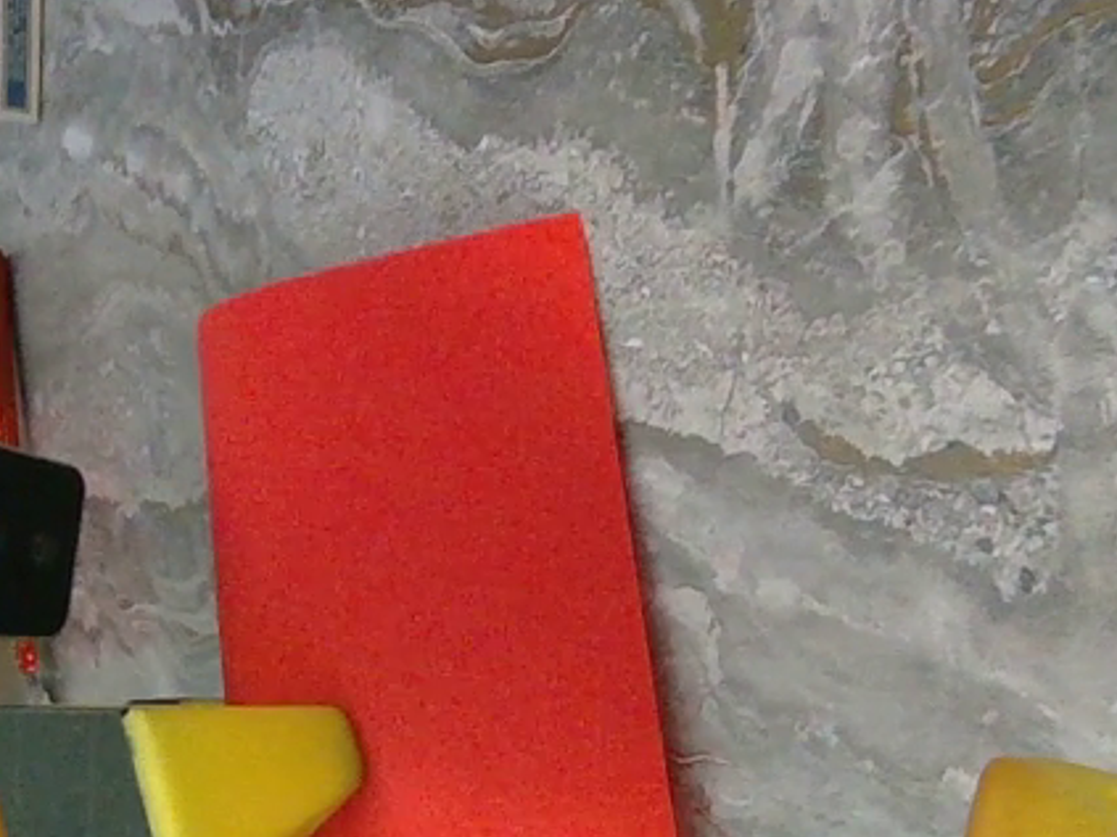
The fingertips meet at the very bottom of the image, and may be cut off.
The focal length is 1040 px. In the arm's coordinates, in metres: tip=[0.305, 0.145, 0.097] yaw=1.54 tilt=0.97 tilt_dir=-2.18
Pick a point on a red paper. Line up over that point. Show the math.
Red paper: pixel (429, 569)
Spot straight below the gripper: (935, 677)
Offset right in the image: about -0.081 m
Offset up in the image: about 0.011 m
Image right, in the arm's axes = (cos(yaw), sin(yaw)) = (cos(1.54), sin(1.54)) = (0.031, 1.000)
Image up, in the arm's axes = (-sin(yaw), cos(yaw)) = (-1.000, 0.031)
Move = offset right * image right + offset up * image up = -0.081 * (0.031, 1.000) + 0.011 * (-1.000, 0.031) = (-0.014, -0.081) m
Target = tip + move = (0.305, 0.145) + (-0.014, -0.081) = (0.291, 0.064) m
Length of the move = sqrt((-0.014)^2 + (-0.081)^2) = 0.082 m
Lined up already (within 0.02 m)? 0.082 >= 0.02, so no
